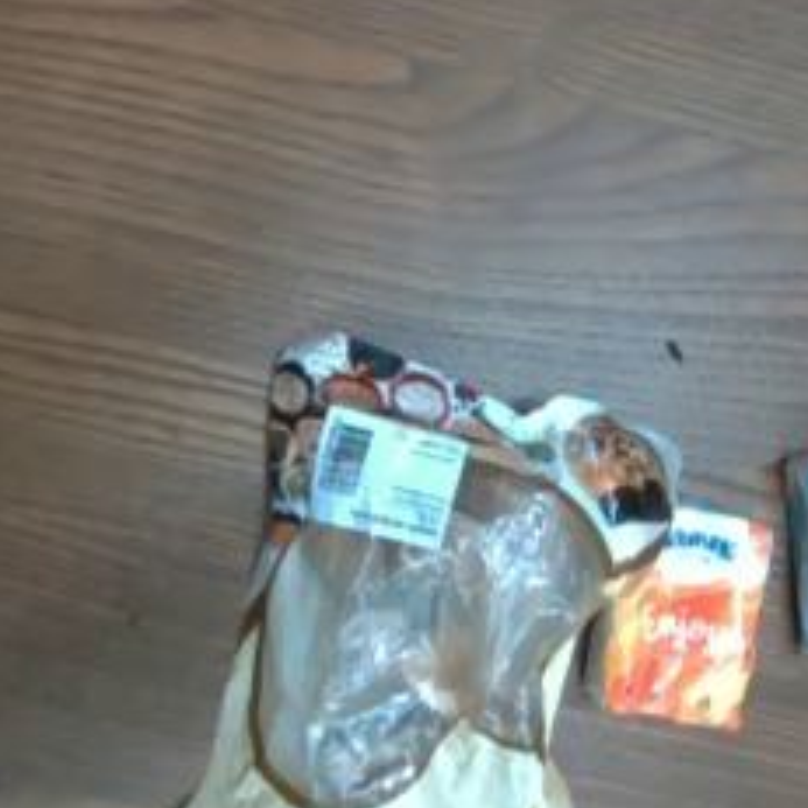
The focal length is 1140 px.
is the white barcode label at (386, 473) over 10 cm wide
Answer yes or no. No.
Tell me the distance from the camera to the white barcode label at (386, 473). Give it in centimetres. 38
